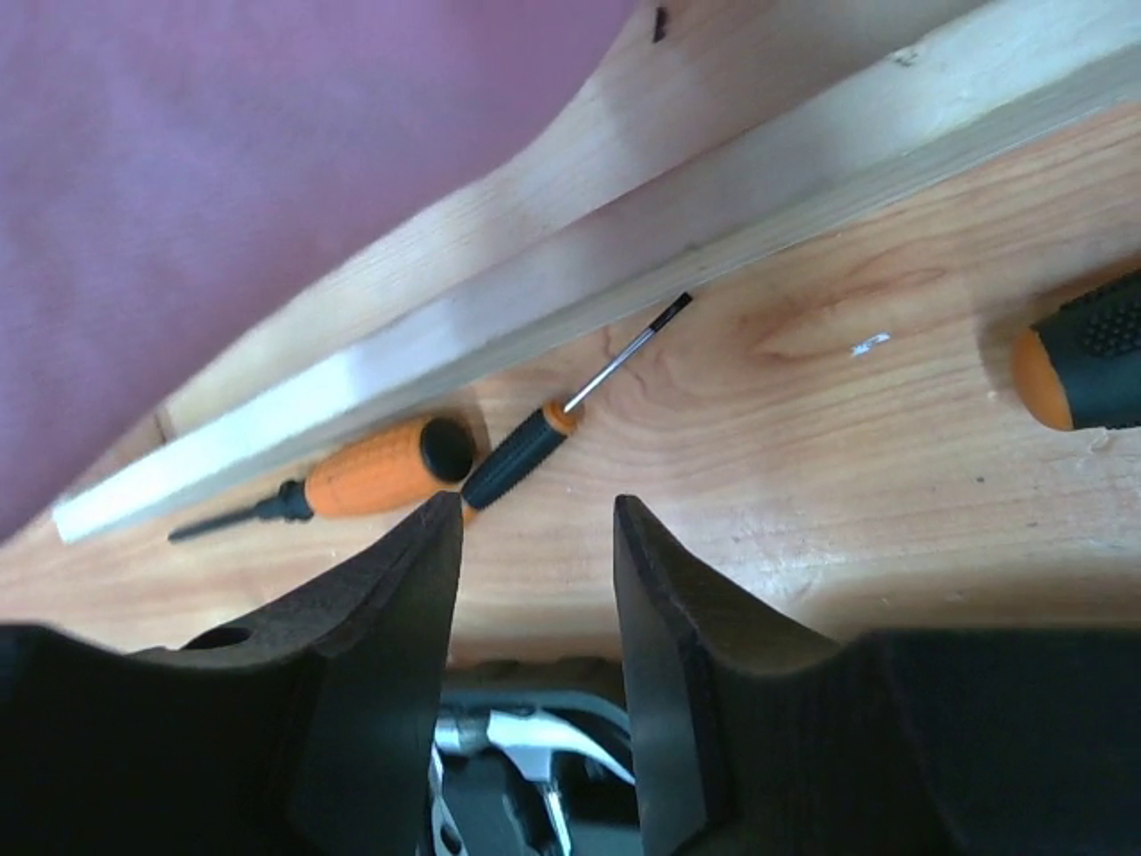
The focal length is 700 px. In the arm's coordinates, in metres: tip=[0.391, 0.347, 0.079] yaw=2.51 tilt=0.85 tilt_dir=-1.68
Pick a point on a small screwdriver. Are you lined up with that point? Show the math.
Small screwdriver: at (553, 423)
Spot straight below the gripper: (647, 460)
Offset right in the image ≈ -0.025 m
Offset up in the image ≈ 0.010 m
Image right, in the arm's axes = (cos(yaw), sin(yaw)) = (cos(2.51), sin(2.51)) = (-0.807, 0.590)
Image up, in the arm's axes = (-sin(yaw), cos(yaw)) = (-0.590, -0.807)
Move = offset right × image right + offset up × image up = -0.025 × (-0.807, 0.590) + 0.010 × (-0.590, -0.807) = (0.014, -0.023) m
New position = tip + move = (0.391, 0.347) + (0.014, -0.023) = (0.405, 0.324) m
Length of the move = √(0.014² + (-0.023)²) = 0.027 m
Lined up (within 0.02 m)? 0.027 ≥ 0.02, so no
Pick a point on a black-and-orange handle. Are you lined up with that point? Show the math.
Black-and-orange handle: at (1075, 364)
Spot straight below the gripper: (647, 460)
Offset right in the image ≈ 0.096 m
Offset up in the image ≈ 0.033 m
Image right, in the arm's axes = (cos(yaw), sin(yaw)) = (cos(2.51), sin(2.51)) = (-0.807, 0.590)
Image up, in the arm's axes = (-sin(yaw), cos(yaw)) = (-0.590, -0.807)
Move = offset right × image right + offset up × image up = 0.096 × (-0.807, 0.590) + 0.033 × (-0.590, -0.807) = (-0.097, 0.030) m
New position = tip + move = (0.391, 0.347) + (-0.097, 0.030) = (0.294, 0.377) m
Length of the move = √((-0.097)² + 0.030²) = 0.102 m
Lined up (within 0.02 m)? 0.102 ≥ 0.02, so no
